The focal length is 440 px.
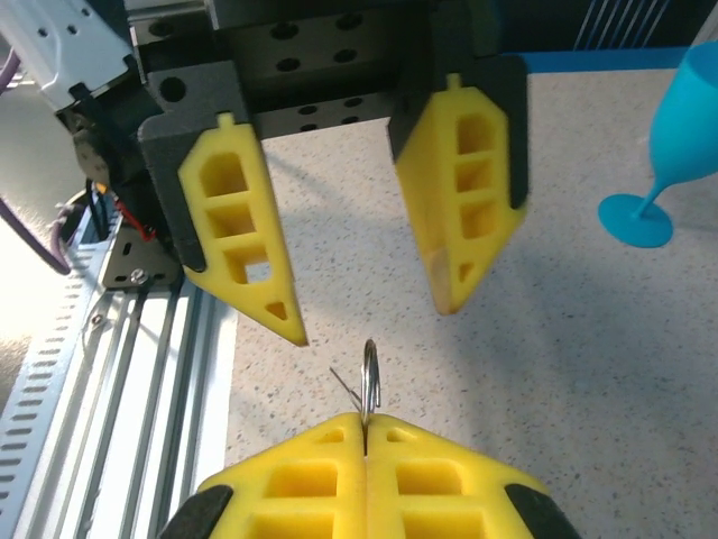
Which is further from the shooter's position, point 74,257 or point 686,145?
point 74,257

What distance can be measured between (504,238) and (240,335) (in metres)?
0.296

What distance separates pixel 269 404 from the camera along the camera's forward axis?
0.342 metres

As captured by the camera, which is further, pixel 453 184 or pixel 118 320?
pixel 118 320

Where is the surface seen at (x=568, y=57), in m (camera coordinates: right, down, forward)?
(0.316, -0.329, 0.663)

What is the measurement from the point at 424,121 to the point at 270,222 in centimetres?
5.2

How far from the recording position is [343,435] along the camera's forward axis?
81 millimetres

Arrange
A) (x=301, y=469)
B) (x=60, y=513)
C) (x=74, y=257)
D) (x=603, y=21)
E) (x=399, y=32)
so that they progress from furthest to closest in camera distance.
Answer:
(x=603, y=21) > (x=74, y=257) > (x=60, y=513) > (x=399, y=32) > (x=301, y=469)

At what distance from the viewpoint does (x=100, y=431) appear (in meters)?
0.329

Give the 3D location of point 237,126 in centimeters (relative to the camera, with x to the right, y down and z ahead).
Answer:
(-3.0, -3.6, 10.6)

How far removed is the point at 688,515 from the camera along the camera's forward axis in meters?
0.299

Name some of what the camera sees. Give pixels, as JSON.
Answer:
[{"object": "keyring", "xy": [369, 380]}]

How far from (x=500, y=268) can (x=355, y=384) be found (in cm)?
18.1

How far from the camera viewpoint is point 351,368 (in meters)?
0.360

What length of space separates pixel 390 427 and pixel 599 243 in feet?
1.416

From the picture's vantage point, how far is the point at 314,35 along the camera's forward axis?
0.364 feet

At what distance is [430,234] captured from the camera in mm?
137

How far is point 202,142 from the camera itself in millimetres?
106
